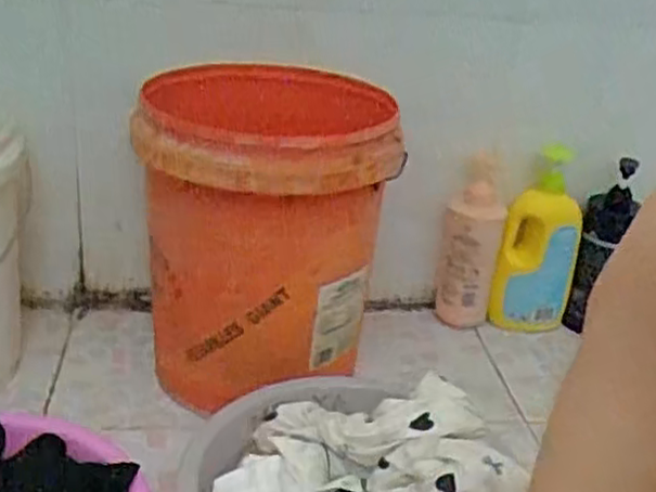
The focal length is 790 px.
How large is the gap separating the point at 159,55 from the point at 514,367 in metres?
0.73

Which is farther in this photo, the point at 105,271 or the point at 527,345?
the point at 527,345

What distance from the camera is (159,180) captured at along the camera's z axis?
0.80 metres

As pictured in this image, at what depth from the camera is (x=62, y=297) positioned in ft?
3.70

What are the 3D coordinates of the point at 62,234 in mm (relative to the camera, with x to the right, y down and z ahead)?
(-347, -15, 1028)

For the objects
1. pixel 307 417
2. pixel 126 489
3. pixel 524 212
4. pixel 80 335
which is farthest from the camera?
pixel 524 212

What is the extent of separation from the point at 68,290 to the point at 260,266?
37.0cm

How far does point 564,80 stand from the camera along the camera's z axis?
1049 millimetres

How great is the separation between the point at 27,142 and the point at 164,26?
0.955 ft

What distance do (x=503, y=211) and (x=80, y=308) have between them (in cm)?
62.5

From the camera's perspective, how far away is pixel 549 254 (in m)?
1.18

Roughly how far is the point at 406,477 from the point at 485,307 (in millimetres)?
566

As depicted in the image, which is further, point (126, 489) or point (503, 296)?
point (503, 296)

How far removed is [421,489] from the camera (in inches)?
25.59

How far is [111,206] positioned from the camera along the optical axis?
95.3 centimetres

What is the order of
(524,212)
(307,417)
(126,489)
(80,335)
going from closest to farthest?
1. (126,489)
2. (307,417)
3. (80,335)
4. (524,212)

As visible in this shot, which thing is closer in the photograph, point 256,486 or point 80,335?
point 256,486

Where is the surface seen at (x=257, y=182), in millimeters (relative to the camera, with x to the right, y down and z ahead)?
(-67, -60, 747)

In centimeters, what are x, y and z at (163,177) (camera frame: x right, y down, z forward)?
(-16.5, -6.9, 78.6)

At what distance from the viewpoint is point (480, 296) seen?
119.8 cm

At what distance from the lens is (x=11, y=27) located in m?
0.75

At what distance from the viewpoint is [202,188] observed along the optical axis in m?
0.77

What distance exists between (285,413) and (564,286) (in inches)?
22.76
